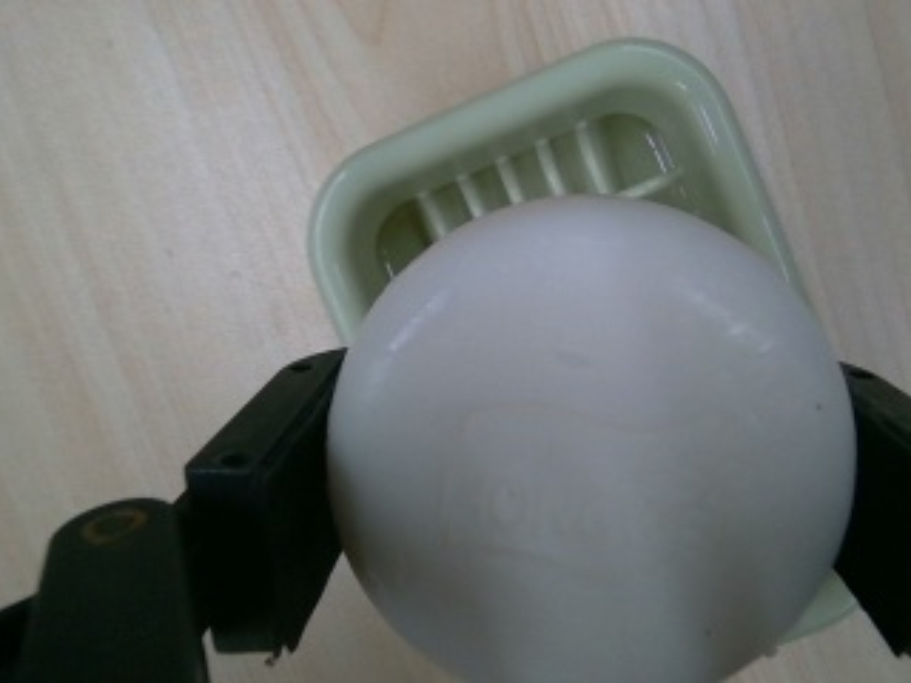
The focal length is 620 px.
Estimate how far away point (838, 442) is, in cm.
7.1
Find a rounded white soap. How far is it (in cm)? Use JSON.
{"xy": [590, 419], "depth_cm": 6.7}
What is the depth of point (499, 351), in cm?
6.8
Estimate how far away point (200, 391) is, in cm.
15.5
